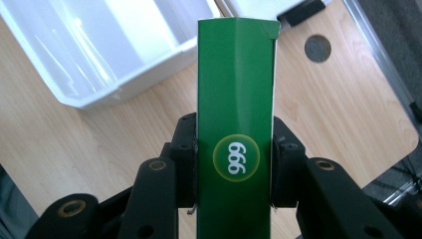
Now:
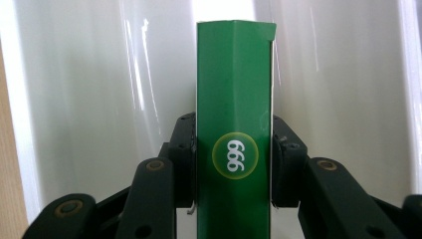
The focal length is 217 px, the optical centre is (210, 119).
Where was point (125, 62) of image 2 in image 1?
[73, 40]
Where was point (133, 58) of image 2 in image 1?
[77, 36]
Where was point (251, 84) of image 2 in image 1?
moved
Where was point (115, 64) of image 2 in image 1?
[68, 43]
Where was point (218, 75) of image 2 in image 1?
moved
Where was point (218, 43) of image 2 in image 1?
moved
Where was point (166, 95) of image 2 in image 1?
[108, 50]
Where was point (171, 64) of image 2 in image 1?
[103, 30]
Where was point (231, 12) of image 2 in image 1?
out of view
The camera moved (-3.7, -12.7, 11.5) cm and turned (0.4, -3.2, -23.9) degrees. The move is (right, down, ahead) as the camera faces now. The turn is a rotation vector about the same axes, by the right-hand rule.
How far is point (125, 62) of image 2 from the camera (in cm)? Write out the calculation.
In image 1: (73, 40)
Lens distortion: small
With the camera's turn undone = (73, 40) rotated by (-0.4, 3.2, 23.9) degrees = (131, -1)
Shift in y = -1 - 62 = -63 px
Pixels from centre = -1 - 119 = -120 px
Depth = (focal length * move down - pixels from centre * move ahead) / shift = (217 * (-12.7) - (-120) * 11.5) / (-63) = (-2755.9 - (-1380)) / (-63) = -1375.9 / (-63) = 21.8 cm
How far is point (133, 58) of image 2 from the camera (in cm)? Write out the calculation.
In image 1: (77, 36)
Lens distortion: small
With the camera's turn undone = (77, 36) rotated by (-0.4, 3.2, 23.9) degrees = (136, -3)
Shift in y = -3 - 58 = -61 px
Pixels from centre = -3 - 119 = -122 px
Depth = (focal length * move down - pixels from centre * move ahead) / shift = (217 * (-12.7) - (-122) * 11.5) / (-61) = (-2755.9 - (-1403)) / (-61) = -1352.9 / (-61) = 22.2 cm
